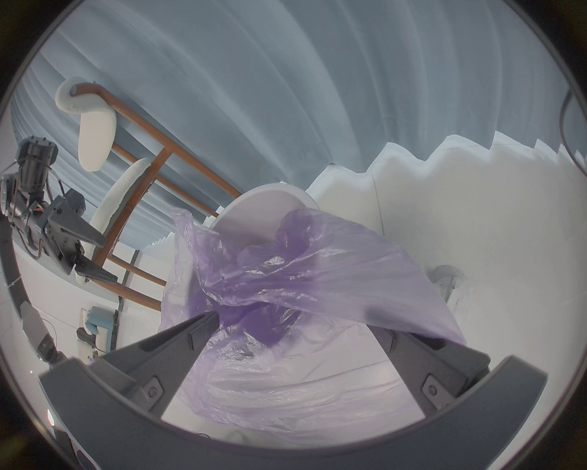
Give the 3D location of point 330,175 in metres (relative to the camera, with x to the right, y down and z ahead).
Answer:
(0.120, -0.184, 0.471)

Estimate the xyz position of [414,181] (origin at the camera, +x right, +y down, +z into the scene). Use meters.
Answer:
(0.299, -0.130, 0.319)

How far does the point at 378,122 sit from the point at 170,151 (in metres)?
0.547

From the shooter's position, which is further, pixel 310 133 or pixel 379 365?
pixel 310 133

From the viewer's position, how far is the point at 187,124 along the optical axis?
0.316 metres

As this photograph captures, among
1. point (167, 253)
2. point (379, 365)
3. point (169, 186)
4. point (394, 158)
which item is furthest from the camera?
point (167, 253)

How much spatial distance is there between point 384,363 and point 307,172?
47.5cm

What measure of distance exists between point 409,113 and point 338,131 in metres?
0.175

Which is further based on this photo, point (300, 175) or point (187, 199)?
point (187, 199)

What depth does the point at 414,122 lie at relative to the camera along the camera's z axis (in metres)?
0.254

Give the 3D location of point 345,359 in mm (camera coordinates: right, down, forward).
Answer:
(98, 232, 241)

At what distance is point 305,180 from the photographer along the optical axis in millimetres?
448

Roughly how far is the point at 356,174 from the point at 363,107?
185 mm

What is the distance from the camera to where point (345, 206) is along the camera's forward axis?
0.400 m

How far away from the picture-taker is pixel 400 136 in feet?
1.084

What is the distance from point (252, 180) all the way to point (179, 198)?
0.441 metres

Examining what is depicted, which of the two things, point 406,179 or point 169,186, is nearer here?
point 406,179

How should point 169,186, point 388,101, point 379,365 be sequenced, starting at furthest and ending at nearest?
point 169,186 → point 388,101 → point 379,365

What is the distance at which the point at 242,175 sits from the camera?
1.587 feet

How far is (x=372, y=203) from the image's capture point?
14.17 inches

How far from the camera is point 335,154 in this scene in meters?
0.414

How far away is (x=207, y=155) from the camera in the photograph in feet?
1.288

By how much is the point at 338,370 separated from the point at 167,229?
1.430 meters
